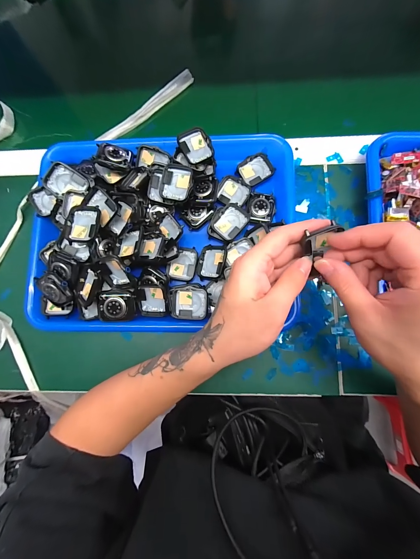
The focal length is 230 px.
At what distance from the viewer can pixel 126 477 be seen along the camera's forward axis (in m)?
0.30

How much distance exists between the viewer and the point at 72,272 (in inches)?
10.88

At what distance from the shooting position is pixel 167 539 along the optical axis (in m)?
0.23

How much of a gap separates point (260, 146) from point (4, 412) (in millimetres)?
1104

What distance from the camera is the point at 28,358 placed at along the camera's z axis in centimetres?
30.7

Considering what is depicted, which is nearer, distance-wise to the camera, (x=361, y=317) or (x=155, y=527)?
(x=361, y=317)

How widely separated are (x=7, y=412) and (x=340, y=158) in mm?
1177

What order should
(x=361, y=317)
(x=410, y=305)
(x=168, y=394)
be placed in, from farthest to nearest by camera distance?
(x=168, y=394), (x=361, y=317), (x=410, y=305)

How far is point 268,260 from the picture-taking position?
189mm

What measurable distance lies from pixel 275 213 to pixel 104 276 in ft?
0.75

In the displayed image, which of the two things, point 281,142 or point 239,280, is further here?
point 281,142

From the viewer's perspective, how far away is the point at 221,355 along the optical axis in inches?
7.58

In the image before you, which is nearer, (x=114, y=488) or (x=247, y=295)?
(x=247, y=295)

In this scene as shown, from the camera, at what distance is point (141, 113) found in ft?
1.15

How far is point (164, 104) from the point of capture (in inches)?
13.93

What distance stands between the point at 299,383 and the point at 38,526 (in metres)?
0.28

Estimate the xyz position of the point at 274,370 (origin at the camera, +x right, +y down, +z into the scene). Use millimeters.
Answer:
(80, 113, 292)

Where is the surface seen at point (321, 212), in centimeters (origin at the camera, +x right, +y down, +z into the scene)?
(14.8, -8.9, 31.0)

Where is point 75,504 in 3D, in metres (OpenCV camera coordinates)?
(-0.119, 0.200, 0.208)

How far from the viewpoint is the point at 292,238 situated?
0.20m

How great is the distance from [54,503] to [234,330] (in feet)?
0.72

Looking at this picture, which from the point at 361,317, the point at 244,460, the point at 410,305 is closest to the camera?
the point at 410,305

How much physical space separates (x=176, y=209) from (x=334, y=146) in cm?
23.6
